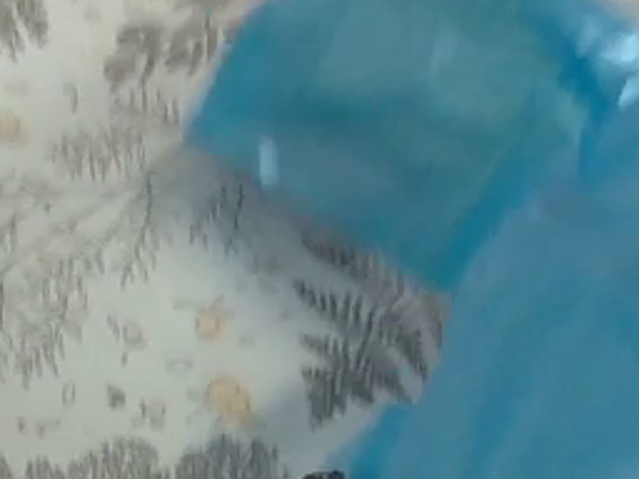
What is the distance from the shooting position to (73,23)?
36.9cm

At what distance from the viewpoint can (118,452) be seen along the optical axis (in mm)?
328

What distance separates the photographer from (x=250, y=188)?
37.1cm

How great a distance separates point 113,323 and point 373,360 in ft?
0.315

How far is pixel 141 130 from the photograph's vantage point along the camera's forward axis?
0.364 metres

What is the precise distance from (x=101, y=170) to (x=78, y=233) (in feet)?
0.080

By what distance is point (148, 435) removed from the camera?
0.333 metres

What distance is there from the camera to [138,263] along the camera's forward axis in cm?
35.0

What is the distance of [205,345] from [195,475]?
0.046 metres

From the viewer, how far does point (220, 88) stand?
1.141ft

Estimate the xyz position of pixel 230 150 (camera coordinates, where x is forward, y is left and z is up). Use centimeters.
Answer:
(35.6, 3.1, 3.0)

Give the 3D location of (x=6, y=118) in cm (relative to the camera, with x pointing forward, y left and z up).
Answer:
(35.1, 10.8, 4.1)

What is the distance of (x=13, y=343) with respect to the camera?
329 millimetres

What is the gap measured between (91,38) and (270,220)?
0.300ft

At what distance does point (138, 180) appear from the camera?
359mm

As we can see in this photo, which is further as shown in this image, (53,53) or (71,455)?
(53,53)

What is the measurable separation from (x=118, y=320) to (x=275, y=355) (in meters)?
0.057

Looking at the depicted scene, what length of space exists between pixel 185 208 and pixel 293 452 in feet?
0.316

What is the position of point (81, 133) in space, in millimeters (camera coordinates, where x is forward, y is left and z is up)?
(358, 84, 36)
